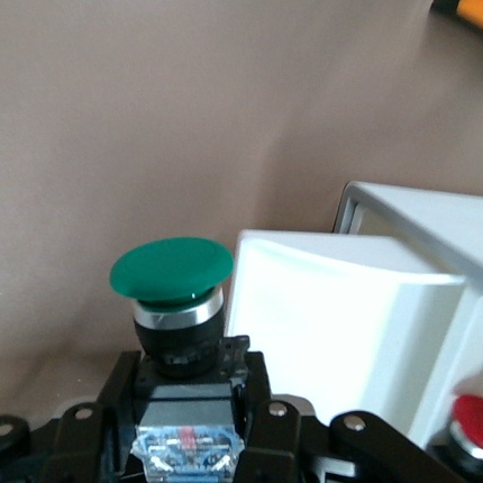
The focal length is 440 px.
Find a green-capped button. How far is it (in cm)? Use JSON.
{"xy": [170, 272], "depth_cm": 13.4}
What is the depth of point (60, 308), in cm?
36.4
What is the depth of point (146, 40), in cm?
29.5
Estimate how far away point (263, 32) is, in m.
0.30
